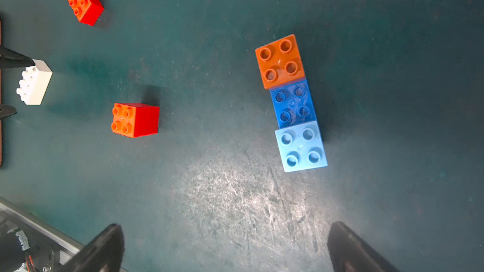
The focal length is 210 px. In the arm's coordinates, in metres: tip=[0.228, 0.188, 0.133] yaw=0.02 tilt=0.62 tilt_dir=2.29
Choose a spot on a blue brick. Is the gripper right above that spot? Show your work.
Blue brick: at (298, 138)
Spot straight below the gripper: (271, 173)
Offset right in the picture ≈ 0.028 m
Offset up in the picture ≈ 0.036 m
Picture right, in the arm's axes = (cos(yaw), sin(yaw)) = (cos(0.02), sin(0.02)) = (1.000, 0.020)
Picture up, in the arm's axes = (-sin(yaw), cos(yaw)) = (-0.020, 1.000)
Move = offset right * picture right + offset up * picture up = 0.028 * (1.000, 0.020) + 0.036 * (-0.020, 1.000) = (0.027, 0.037) m
New position = tip + move = (0.228, 0.188) + (0.027, 0.037) = (0.255, 0.225) m
Distance to move = sqrt(0.027^2 + 0.037^2) = 0.046 m
Lined up (within 0.02 m)? 0.046 >= 0.02, so no
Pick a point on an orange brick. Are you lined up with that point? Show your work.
Orange brick: at (279, 60)
Spot straight below the gripper: (271, 173)
Offset right in the picture ≈ 0.014 m
Offset up in the picture ≈ 0.094 m
Picture right, in the arm's axes = (cos(yaw), sin(yaw)) = (cos(0.02), sin(0.02)) = (1.000, 0.020)
Picture up, in the arm's axes = (-sin(yaw), cos(yaw)) = (-0.020, 1.000)
Move = offset right * picture right + offset up * picture up = 0.014 * (1.000, 0.020) + 0.094 * (-0.020, 1.000) = (0.012, 0.094) m
New position = tip + move = (0.228, 0.188) + (0.012, 0.094) = (0.240, 0.282) m
Distance to move = sqrt(0.012^2 + 0.094^2) = 0.095 m
Lined up (within 0.02 m)? 0.095 >= 0.02, so no
